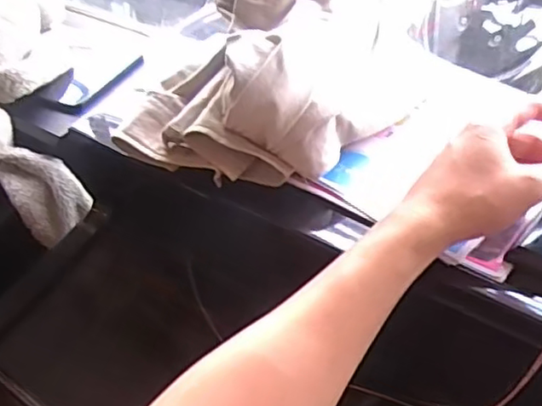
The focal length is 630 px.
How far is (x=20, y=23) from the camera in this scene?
82.8cm

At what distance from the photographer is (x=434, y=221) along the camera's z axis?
1.301 feet

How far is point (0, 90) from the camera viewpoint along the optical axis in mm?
764

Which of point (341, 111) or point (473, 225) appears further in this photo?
point (341, 111)

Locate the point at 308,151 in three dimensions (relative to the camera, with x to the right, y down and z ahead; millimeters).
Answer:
(28, -40, 488)

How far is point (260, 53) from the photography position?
0.490 meters

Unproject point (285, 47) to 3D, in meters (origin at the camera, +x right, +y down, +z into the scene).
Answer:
(0.011, -0.120, 0.485)

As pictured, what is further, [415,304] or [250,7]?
[415,304]

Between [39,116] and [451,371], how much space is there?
560mm

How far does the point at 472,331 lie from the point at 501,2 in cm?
104.3

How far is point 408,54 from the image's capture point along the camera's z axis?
567mm

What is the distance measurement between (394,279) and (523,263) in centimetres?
9.8

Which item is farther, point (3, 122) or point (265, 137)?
point (3, 122)

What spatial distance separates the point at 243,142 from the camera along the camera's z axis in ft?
1.640

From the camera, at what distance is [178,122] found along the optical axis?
509 millimetres

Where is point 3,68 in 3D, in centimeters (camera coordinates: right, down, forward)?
(-33.2, -16.7, 75.7)

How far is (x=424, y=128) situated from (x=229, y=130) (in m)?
0.188

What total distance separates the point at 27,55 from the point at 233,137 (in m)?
0.451

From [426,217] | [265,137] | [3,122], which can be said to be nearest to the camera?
[426,217]

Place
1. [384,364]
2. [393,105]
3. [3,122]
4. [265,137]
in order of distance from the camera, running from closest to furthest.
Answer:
[265,137]
[393,105]
[384,364]
[3,122]

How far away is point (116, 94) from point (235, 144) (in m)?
0.341

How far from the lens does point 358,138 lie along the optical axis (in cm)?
51.9

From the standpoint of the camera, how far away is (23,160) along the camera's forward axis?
0.731 m
